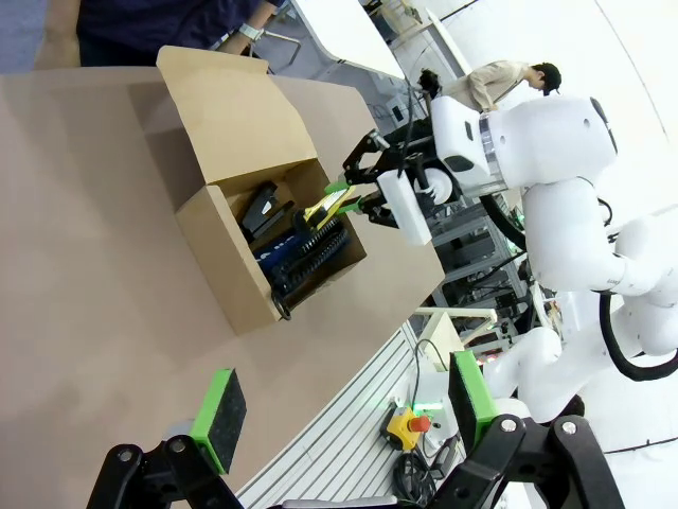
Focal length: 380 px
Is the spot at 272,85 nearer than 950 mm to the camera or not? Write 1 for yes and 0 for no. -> 1
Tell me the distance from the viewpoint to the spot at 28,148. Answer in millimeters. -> I'd say 326 mm.
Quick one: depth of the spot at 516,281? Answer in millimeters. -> Around 2277 mm.
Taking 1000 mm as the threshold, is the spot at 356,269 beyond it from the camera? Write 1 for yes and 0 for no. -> 0
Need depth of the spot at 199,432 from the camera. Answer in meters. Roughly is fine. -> Close to 0.10 m.
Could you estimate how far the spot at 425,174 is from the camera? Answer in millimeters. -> That's 362 mm.
